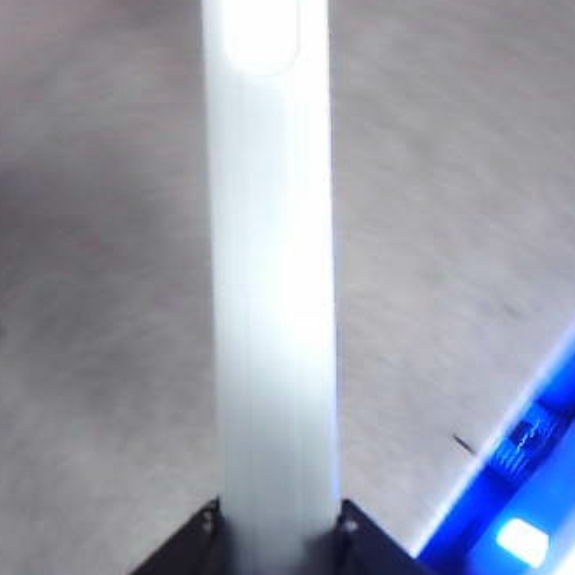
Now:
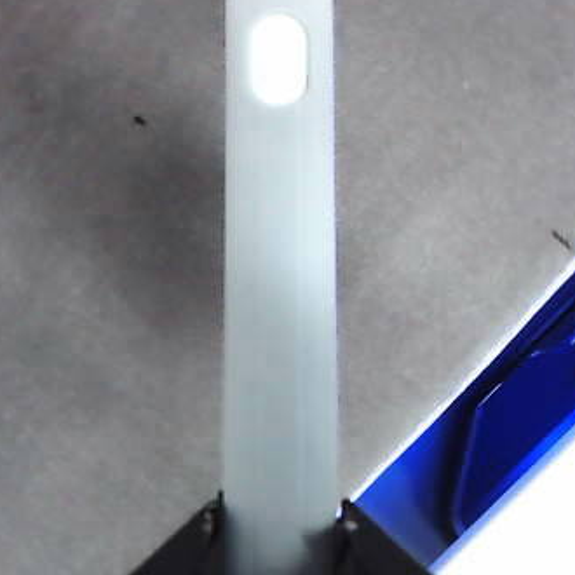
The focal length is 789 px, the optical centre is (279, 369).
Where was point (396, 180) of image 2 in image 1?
hidden
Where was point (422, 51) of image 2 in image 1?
hidden
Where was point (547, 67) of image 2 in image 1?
[429, 263]
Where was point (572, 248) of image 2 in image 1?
[471, 449]
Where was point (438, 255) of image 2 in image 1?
hidden
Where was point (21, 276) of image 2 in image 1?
out of view
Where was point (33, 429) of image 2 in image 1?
out of view
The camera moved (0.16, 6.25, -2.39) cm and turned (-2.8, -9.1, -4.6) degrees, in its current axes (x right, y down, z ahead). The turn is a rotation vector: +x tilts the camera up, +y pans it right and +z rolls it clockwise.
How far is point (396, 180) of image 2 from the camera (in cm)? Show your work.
Same point in image 1: hidden, so can't triangulate
Estimated depth ~ 28.2 cm
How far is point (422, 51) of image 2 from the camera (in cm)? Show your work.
Same point in image 1: hidden, so can't triangulate
Estimated depth ~ 28.2 cm
